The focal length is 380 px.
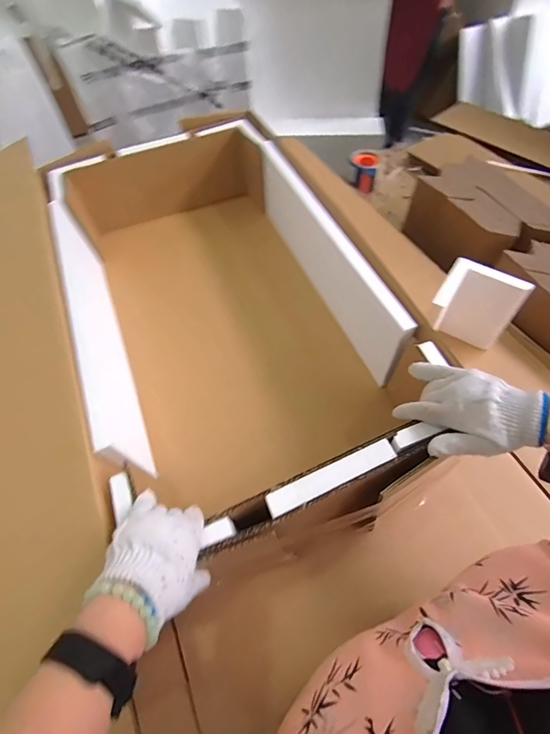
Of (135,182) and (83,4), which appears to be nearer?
(135,182)

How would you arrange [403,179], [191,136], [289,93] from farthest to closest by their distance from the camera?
1. [289,93]
2. [403,179]
3. [191,136]

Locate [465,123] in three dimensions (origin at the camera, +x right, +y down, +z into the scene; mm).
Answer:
(714, -916, 1443)

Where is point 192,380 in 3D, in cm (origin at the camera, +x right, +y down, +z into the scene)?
(-15.4, 2.5, 71.2)

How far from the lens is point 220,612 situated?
0.53 m

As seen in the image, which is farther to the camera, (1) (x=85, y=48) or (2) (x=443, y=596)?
(1) (x=85, y=48)

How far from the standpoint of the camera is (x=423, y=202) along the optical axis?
0.92 meters

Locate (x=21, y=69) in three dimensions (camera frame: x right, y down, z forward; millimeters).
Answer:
(-813, -954, 1234)

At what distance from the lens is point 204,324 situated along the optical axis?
0.80 m

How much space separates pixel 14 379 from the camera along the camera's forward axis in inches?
27.46

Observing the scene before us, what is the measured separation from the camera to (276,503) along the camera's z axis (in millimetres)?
440

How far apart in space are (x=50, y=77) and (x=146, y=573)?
1.68 meters

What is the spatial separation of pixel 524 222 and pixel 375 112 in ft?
4.55

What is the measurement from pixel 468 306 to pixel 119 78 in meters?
1.42

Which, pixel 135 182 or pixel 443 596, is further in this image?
pixel 135 182

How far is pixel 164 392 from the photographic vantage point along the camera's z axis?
0.70 metres

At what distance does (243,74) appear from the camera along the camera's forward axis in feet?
4.89

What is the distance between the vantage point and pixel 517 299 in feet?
2.04

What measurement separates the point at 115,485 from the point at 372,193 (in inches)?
44.87

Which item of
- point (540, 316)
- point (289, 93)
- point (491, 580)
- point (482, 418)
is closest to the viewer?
point (491, 580)

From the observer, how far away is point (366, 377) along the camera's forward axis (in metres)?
0.71

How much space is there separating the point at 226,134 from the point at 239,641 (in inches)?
39.07

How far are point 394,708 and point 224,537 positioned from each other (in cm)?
23.6
